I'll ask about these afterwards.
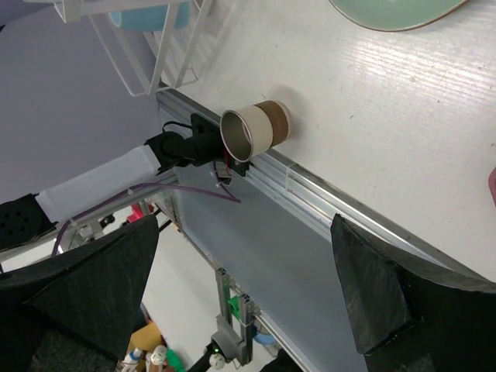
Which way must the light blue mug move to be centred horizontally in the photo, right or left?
right
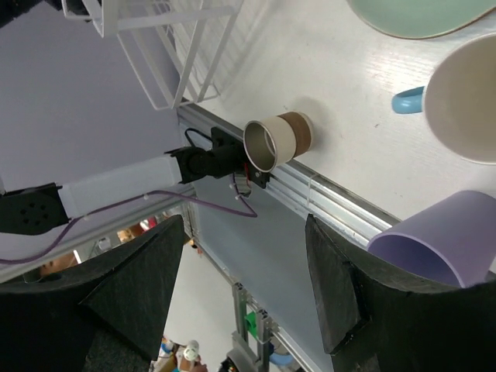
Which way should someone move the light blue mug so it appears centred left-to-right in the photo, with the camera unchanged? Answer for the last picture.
left
